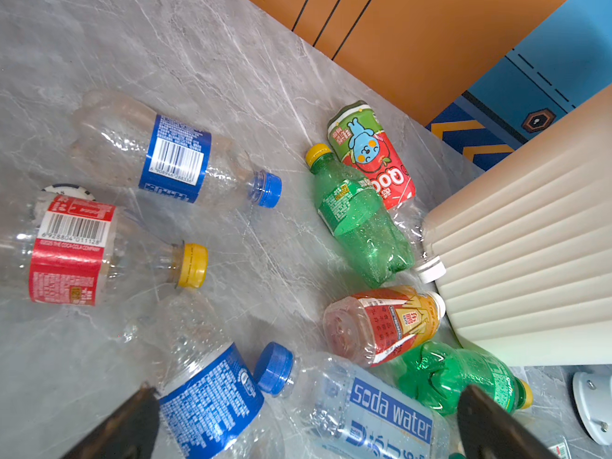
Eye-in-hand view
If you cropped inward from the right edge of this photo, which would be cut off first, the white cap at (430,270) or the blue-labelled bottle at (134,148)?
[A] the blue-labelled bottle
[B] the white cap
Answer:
[B] the white cap
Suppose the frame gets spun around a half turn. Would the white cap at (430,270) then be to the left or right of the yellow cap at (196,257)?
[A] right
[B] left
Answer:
[B] left
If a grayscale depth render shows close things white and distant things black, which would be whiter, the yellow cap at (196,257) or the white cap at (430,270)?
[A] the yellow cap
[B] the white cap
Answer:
[A] the yellow cap
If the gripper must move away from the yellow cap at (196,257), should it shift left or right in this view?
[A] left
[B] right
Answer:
[B] right
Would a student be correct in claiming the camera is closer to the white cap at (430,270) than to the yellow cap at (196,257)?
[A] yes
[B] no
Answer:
[B] no
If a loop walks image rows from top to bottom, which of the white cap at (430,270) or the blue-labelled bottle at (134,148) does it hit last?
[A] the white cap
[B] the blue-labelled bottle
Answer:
[A] the white cap
